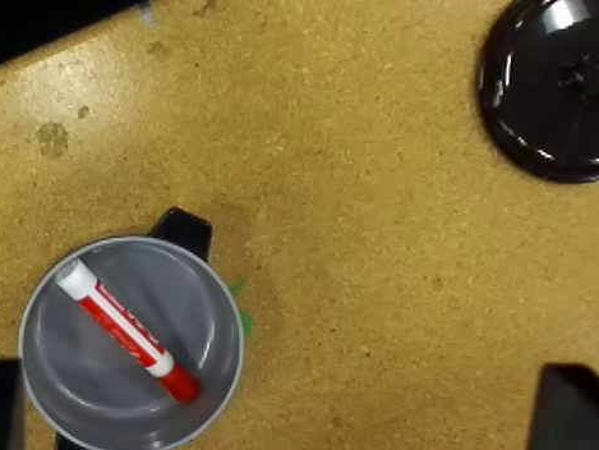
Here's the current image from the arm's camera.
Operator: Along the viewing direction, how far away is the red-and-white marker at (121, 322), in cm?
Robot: 51.0 centimeters
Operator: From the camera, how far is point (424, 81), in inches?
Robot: 23.1 inches
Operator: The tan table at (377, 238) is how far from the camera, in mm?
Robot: 592 millimeters
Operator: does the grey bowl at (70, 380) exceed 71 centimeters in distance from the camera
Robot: No
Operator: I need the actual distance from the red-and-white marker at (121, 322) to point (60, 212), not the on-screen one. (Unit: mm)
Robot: 82 millimeters
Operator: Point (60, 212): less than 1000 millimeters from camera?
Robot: Yes
